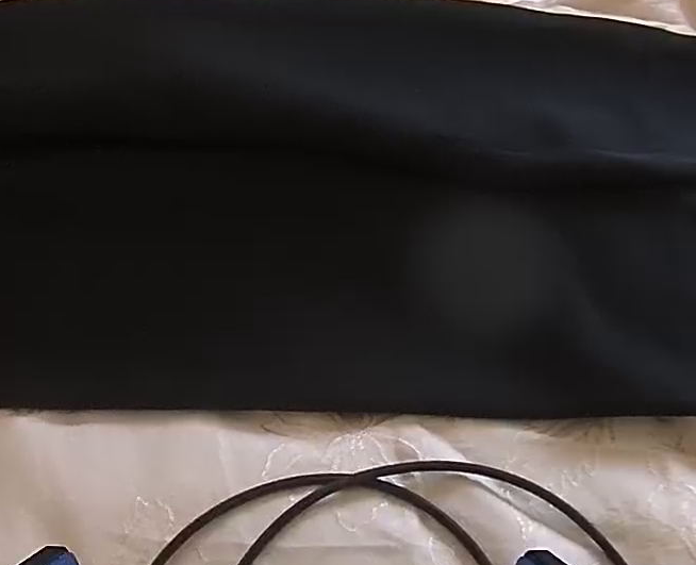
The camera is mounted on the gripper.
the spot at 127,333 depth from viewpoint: 327 millimeters.
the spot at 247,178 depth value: 361 millimeters.
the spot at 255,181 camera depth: 360 millimeters.
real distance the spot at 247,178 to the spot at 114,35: 126 millimeters.
